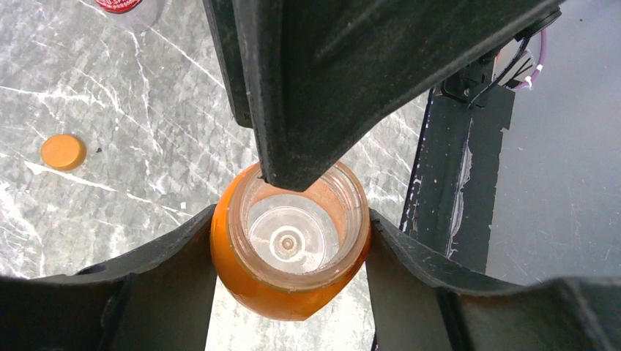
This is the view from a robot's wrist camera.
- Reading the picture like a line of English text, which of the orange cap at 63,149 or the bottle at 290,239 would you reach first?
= the orange cap
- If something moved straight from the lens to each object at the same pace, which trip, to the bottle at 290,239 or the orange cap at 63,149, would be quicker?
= the bottle
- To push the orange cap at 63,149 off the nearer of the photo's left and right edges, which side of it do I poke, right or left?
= right
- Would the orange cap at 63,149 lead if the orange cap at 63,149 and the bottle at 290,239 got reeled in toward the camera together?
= no
